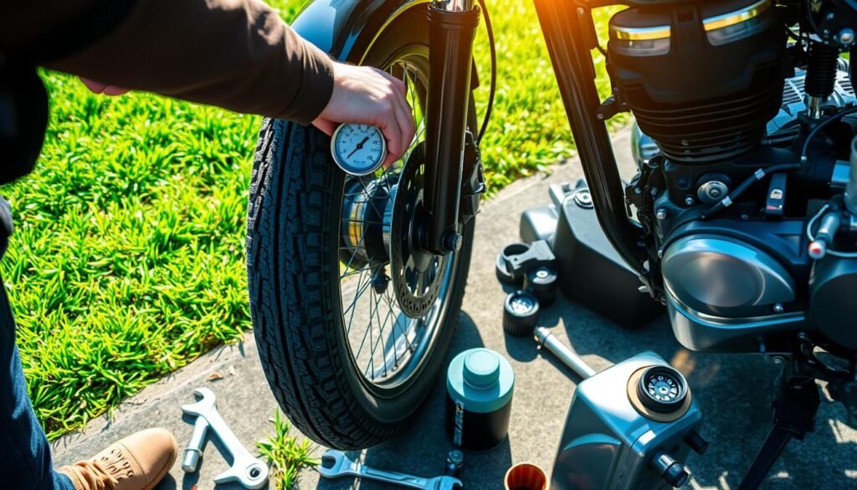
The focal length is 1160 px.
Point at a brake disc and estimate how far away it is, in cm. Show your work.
Position in the image: (403, 243)
Edges: (414, 148), (416, 317)
Apparent size = √((416 - 414)² + (317 - 148)²) = 169 px
Physical size ≈ 24.1 cm
Distance = focal length · physical size / apparent size = 1160 · 24.1 / 169 = 165.4 cm
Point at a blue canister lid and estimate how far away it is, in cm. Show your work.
Position in the image: (479, 380)
Edges: (449, 368), (511, 391)
Apparent size = √((511 - 449)² + (391 - 368)²) = 66 px
Physical size ≈ 9.9 cm
Distance = focal length · physical size / apparent size = 1160 · 9.9 / 66 = 174.0 cm
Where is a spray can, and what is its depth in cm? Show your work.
Position in the image: (478, 399)
Edges: (474, 451), (483, 348)
Apparent size = √((483 - 474)² + (451 - 348)²) = 103 px
Physical size ≈ 15.3 cm
Distance = focal length · physical size / apparent size = 1160 · 15.3 / 103 = 172.3 cm
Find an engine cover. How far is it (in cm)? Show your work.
Position in the image: (725, 276)
Edges: (662, 265), (793, 291)
Apparent size = √((793 - 662)² + (291 - 265)²) = 134 px
Physical size ≈ 17.2 cm
Distance = focal length · physical size / apparent size = 1160 · 17.2 / 134 = 148.9 cm
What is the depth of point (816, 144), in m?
1.490
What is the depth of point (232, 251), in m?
2.186
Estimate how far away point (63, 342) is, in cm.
194.0
